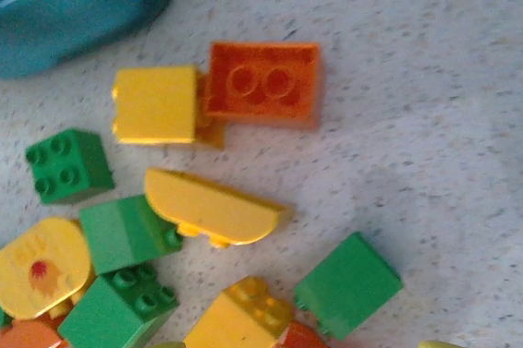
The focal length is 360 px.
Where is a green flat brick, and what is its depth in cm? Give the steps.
Location: (347, 284)
Endpoints: (315, 317), (381, 256)
Size in pixels = sqrt((381 - 315)**2 + (317 - 256)**2) = 90 px
Real size ~ 4.0 cm
Distance from the camera = focal length * real size / size in pixels = 360 * 4.0 / 90 = 16.0 cm
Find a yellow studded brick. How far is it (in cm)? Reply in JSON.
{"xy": [237, 337], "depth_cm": 15.3}
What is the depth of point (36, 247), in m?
0.174
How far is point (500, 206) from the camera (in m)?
0.156
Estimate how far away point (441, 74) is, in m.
0.158
